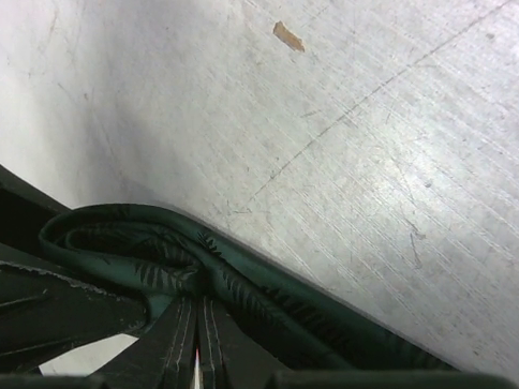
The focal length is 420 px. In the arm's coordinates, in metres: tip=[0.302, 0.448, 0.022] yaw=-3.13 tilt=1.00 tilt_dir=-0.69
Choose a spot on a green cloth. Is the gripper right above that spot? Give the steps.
Green cloth: at (151, 251)
Spot straight below the gripper: (191, 299)
Gap right in the picture ~ -0.025 m
Gap up in the picture ~ 0.012 m
Picture right, in the arm's axes = (cos(yaw), sin(yaw)) = (cos(-3.13), sin(-3.13)) = (-1.000, -0.012)
Picture up, in the arm's axes = (-sin(yaw), cos(yaw)) = (0.012, -1.000)
Move = gap right * picture right + gap up * picture up = -0.025 * (-1.000, -0.012) + 0.012 * (0.012, -1.000) = (0.025, -0.012) m
New position = tip + move = (0.302, 0.448) + (0.025, -0.012) = (0.327, 0.436) m
Length of the move = sqrt(0.025**2 + (-0.012)**2) = 0.028 m
Lined up (within 0.02 m)? 0.028 >= 0.02, so no
